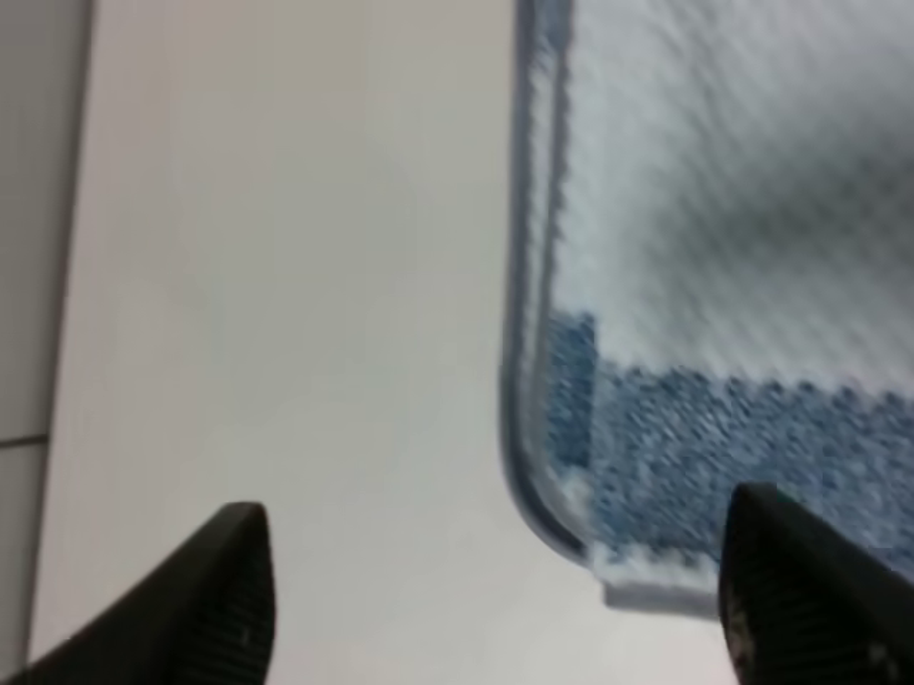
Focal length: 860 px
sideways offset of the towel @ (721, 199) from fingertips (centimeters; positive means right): +5.5
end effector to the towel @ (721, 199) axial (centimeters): 9.0
